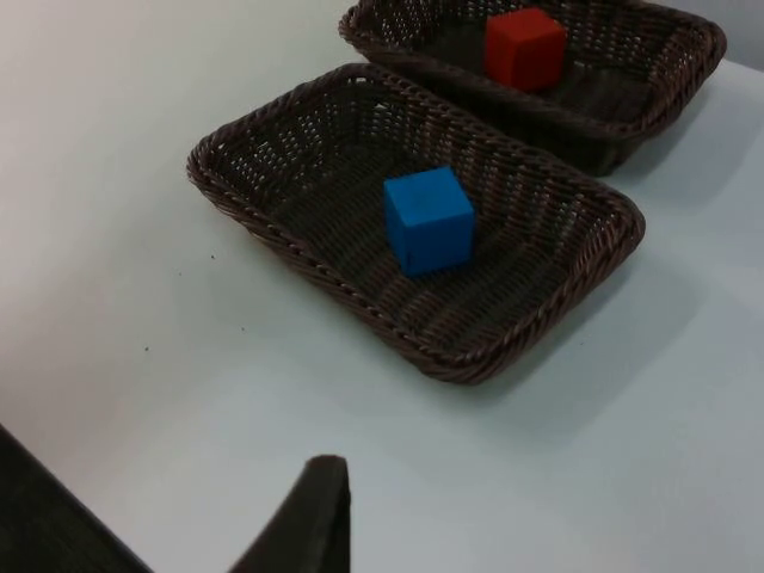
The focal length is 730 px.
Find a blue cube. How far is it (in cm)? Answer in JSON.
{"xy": [427, 209], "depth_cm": 48.3}
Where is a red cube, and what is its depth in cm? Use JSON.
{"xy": [523, 38], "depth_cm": 60.2}
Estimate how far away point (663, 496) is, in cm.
41.4
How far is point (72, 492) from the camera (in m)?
0.427
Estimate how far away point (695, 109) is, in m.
0.650
